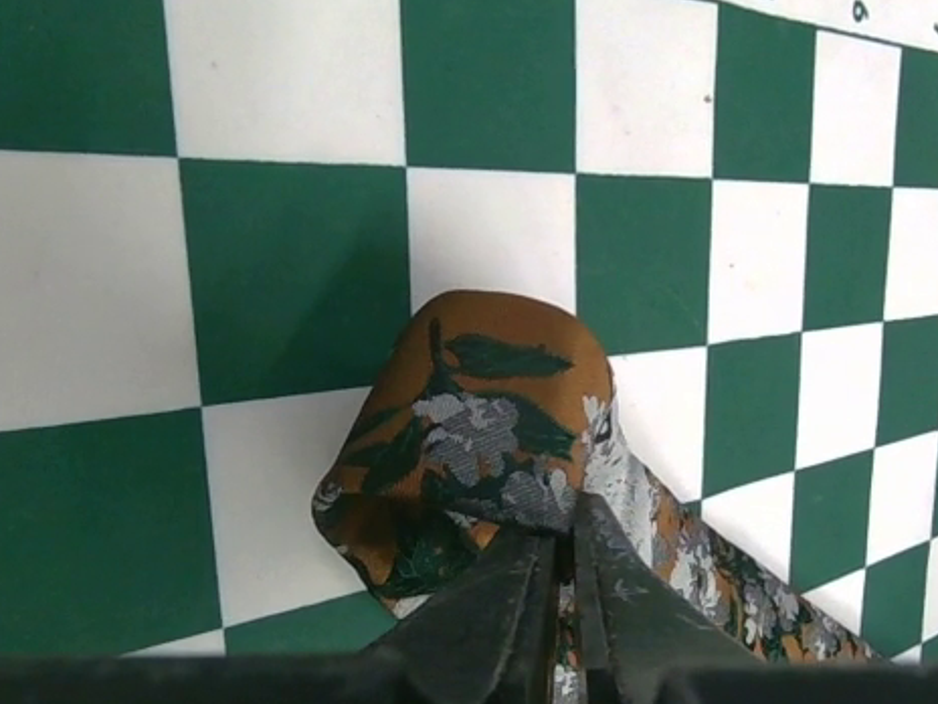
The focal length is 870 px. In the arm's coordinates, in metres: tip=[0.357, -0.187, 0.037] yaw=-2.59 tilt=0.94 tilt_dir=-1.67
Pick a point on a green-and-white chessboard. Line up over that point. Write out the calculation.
Green-and-white chessboard: pixel (170, 130)
Spot straight below the gripper: (481, 480)
Error right in the picture ≈ -0.053 m
Error up in the picture ≈ 0.061 m
Picture right, in the arm's axes = (cos(yaw), sin(yaw)) = (cos(-2.59), sin(-2.59)) = (-0.852, -0.524)
Picture up, in the arm's axes = (-sin(yaw), cos(yaw)) = (0.524, -0.852)
Move = error right × picture right + error up × picture up = -0.053 × (-0.852, -0.524) + 0.061 × (0.524, -0.852) = (0.077, -0.024) m
Target = tip + move = (0.357, -0.187) + (0.077, -0.024) = (0.434, -0.211) m
Distance to move = √(0.077² + (-0.024)²) = 0.081 m
Lined up to begin with (within 0.02 m)? 0.081 ≥ 0.02, so no
